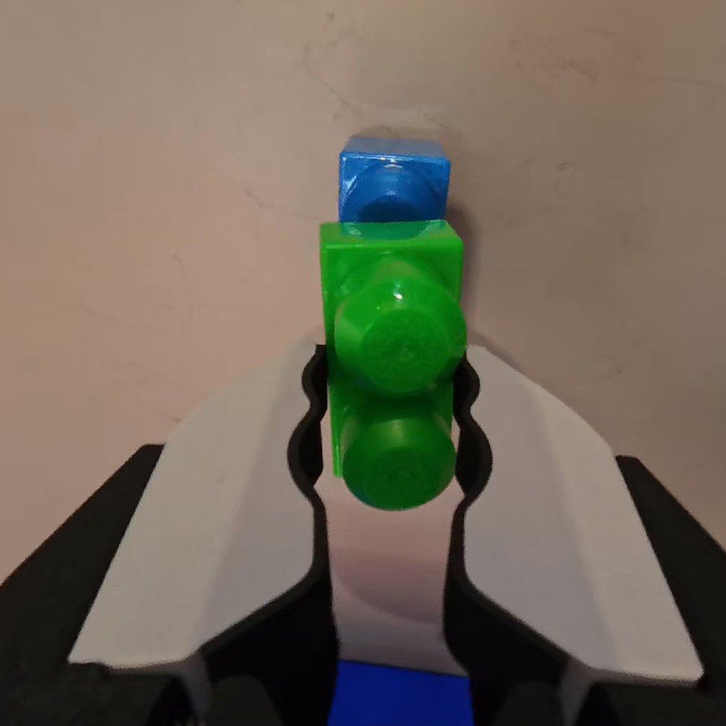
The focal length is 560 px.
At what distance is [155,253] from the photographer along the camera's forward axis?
0.712 ft

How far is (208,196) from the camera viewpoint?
206 millimetres

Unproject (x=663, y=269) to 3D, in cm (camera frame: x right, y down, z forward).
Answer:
(11.3, -3.4, 20.6)

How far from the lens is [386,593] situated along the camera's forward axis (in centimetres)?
29.3

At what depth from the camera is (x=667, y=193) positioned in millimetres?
194

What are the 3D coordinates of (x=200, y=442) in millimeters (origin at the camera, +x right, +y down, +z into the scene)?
(-27, 14, 95)

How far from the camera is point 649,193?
194 millimetres

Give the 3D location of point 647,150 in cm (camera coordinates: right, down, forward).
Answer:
(9.6, -7.1, 18.8)

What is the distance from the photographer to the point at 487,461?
0.297 feet

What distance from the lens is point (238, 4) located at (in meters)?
0.179

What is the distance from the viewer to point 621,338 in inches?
8.61

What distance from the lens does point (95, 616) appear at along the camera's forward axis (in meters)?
0.067
